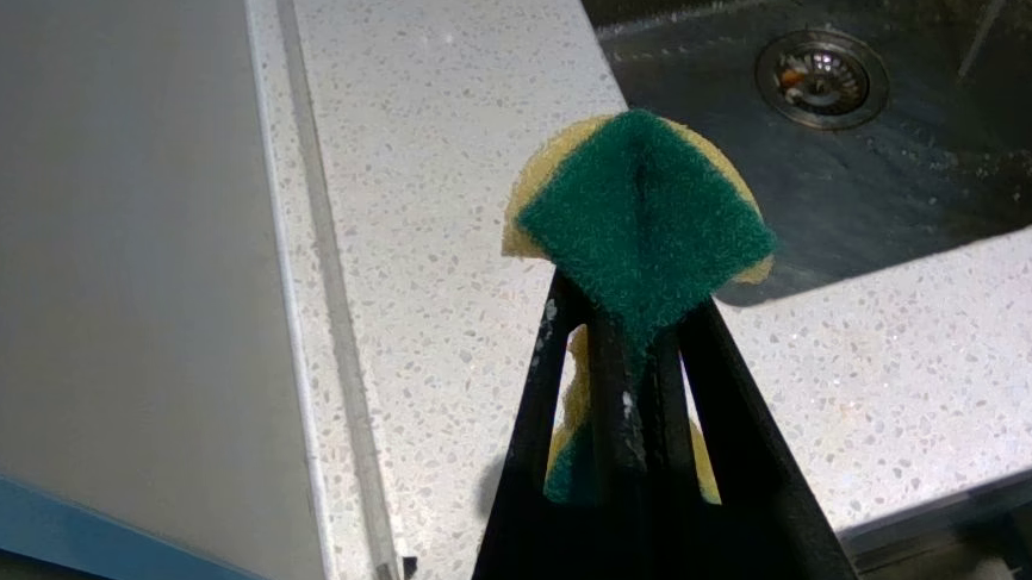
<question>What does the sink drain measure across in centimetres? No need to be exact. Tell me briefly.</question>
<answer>12 cm or so.</answer>
